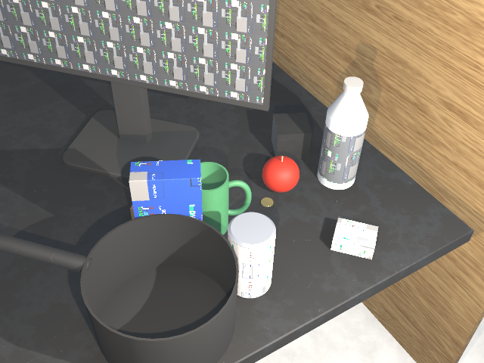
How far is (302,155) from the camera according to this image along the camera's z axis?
1.061 metres

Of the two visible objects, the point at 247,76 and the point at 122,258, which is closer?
the point at 122,258

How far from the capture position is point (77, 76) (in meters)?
1.245

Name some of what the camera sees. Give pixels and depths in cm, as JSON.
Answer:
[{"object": "pot", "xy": [153, 288], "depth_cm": 84.6}, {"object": "can", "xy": [252, 252], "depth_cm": 76.3}]

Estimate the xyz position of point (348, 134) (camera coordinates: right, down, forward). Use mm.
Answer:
(171, -75, 924)

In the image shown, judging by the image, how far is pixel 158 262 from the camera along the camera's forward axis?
0.868 m

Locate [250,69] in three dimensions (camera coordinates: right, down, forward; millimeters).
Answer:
(13, -173, 882)

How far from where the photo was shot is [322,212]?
38.21 inches

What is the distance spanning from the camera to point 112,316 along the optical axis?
0.810 meters

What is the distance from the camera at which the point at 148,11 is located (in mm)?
864

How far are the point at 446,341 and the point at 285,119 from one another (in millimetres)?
758

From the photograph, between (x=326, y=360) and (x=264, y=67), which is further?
(x=326, y=360)

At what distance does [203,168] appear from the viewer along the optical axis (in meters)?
0.895

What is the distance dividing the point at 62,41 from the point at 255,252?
0.490 metres

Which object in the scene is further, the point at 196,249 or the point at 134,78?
the point at 134,78

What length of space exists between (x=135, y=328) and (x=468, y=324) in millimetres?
862

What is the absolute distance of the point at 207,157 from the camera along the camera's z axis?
1.064m

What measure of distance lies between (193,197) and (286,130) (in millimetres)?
306
